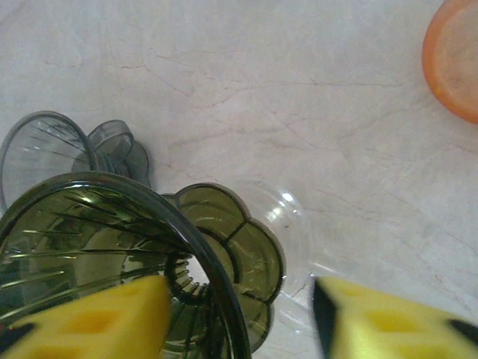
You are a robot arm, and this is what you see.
Sliding the orange cup located at (455, 60) away from the olive-green dripper located at (96, 247)? Push it left or right, as the camera sees it?
Right.
If the two objects were slid sideways until they lined up along the camera's line of sight, which would block the other from view, the olive-green dripper located at (96, 247) or the orange cup located at (455, 60)?
The olive-green dripper.
Hauling the olive-green dripper located at (96, 247) over to the orange cup located at (455, 60), which side of the olive-green dripper located at (96, 247) is the trailing side, right or left?
Left.
If a ripple spread out evenly in all directions from the camera, which object would it pass second, the orange cup located at (455, 60) or the olive-green dripper located at (96, 247)?
The orange cup.
